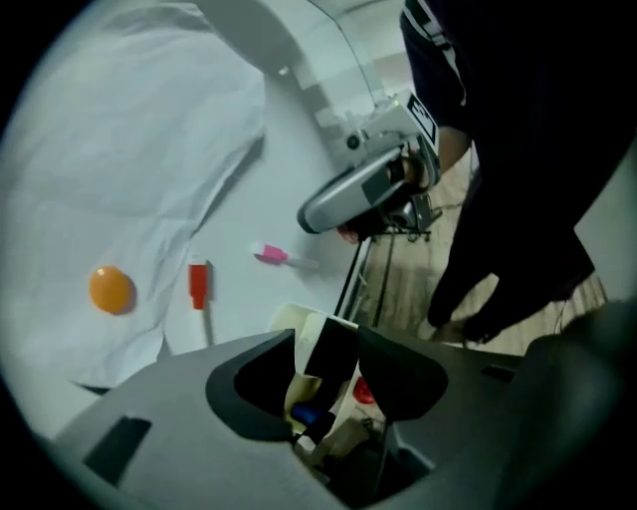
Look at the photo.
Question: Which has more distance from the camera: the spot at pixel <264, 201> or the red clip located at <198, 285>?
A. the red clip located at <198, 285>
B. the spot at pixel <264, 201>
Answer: B. the spot at pixel <264, 201>

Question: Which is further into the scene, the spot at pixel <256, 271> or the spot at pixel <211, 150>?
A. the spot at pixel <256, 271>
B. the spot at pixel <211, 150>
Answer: A. the spot at pixel <256, 271>

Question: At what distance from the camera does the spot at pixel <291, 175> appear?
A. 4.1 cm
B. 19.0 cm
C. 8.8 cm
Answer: B. 19.0 cm

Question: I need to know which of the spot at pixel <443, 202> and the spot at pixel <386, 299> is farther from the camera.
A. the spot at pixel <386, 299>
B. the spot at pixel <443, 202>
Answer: B. the spot at pixel <443, 202>

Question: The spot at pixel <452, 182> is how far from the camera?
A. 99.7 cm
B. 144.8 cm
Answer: B. 144.8 cm

